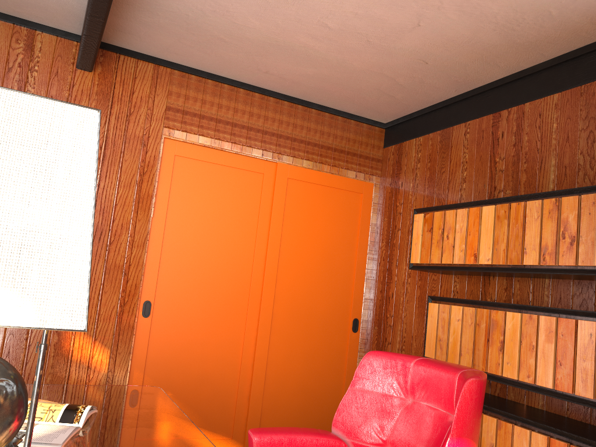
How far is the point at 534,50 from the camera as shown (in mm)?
2810

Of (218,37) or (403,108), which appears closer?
(218,37)

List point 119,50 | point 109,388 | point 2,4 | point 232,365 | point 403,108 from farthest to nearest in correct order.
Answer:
point 403,108
point 232,365
point 119,50
point 2,4
point 109,388

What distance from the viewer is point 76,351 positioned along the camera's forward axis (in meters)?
3.13

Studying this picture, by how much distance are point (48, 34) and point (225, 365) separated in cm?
242

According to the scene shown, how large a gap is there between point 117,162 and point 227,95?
91 centimetres

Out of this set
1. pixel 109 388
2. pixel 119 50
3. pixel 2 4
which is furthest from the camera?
pixel 119 50

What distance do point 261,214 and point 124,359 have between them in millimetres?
1345

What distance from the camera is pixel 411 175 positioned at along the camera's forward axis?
3871 mm

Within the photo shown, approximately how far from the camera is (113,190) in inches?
129

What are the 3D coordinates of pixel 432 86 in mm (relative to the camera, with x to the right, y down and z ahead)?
(892, -908, 3419)

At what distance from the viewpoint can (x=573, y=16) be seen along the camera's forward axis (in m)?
2.45

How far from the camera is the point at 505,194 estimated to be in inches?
120

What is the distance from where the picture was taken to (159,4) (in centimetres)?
275

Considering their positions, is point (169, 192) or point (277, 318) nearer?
point (169, 192)

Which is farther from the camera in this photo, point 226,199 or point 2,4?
point 226,199

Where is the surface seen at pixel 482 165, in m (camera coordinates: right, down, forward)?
(1.16, -0.36, 3.24)

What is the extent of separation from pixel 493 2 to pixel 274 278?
2.25m

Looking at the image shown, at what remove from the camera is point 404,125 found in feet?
13.3

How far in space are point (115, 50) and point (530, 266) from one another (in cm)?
277

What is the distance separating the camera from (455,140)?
350 cm

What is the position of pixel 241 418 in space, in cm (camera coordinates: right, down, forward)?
(-40, 137, 362)

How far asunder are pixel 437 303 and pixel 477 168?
36.3 inches
